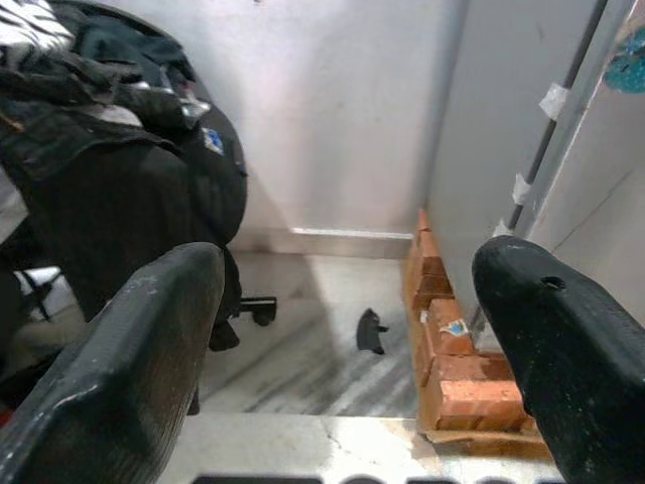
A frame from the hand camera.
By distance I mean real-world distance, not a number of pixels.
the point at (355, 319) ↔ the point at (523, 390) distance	102.9 centimeters
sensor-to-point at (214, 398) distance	92.5 centimeters
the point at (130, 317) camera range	6.3 centimeters
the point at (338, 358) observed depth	100.5 centimeters
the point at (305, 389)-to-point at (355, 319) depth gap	15.1 centimeters
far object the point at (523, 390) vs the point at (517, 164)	The point at (517, 164)
